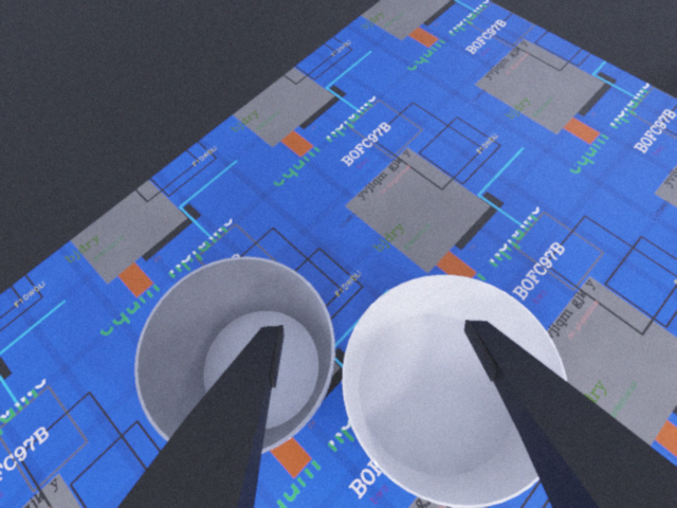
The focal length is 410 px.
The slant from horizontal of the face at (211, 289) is 81°.
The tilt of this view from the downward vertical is 24°.
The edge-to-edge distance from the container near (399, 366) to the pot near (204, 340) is 6 millimetres.
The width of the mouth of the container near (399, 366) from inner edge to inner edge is 132 millimetres.
